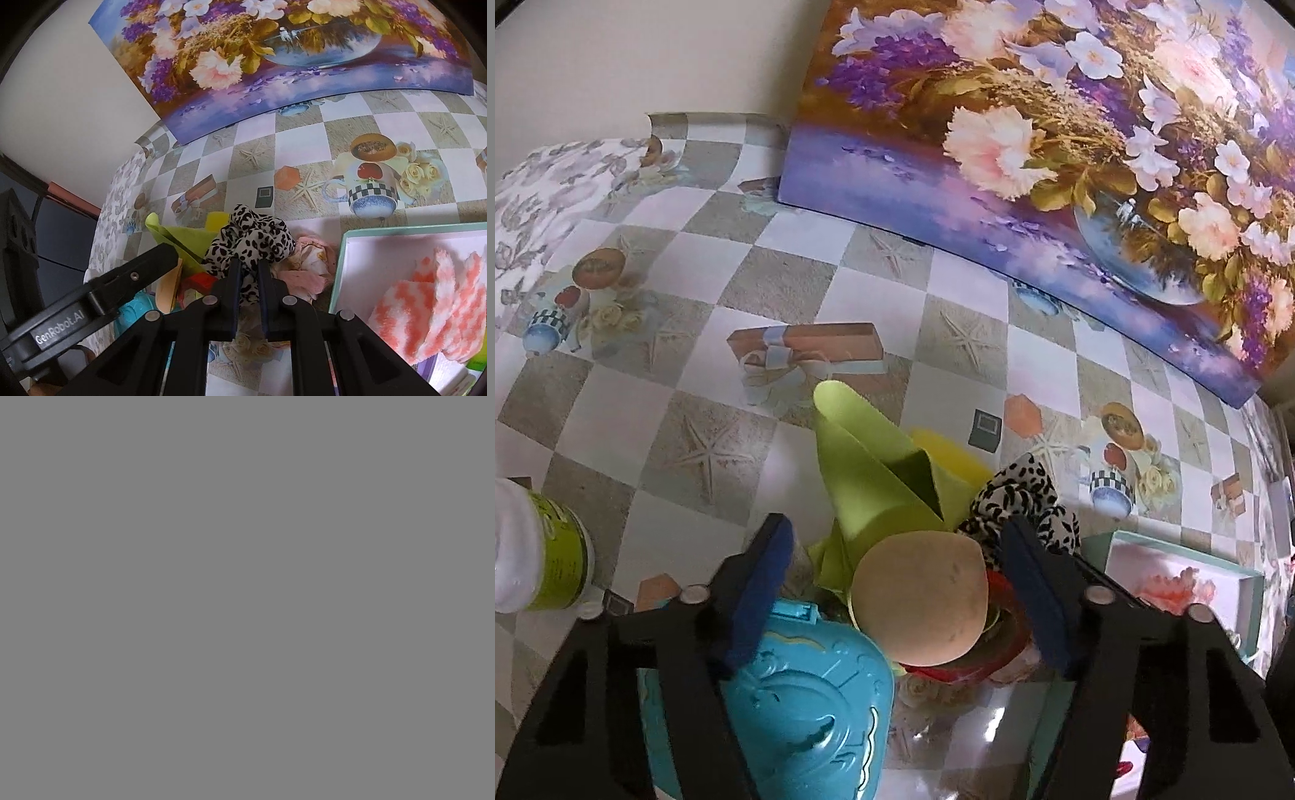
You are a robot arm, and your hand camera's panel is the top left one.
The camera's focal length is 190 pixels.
viewer distance to the surface at x=114, y=105 (meters): 0.355
closest to lens, the mint-rimmed box near x=341, y=262 or the surface at x=217, y=237: mint-rimmed box near x=341, y=262
the pink cloth near x=307, y=262 depth estimate (meters): 0.142
the leopard-print scrunchie near x=253, y=234 depth (from camera) (meters): 0.124
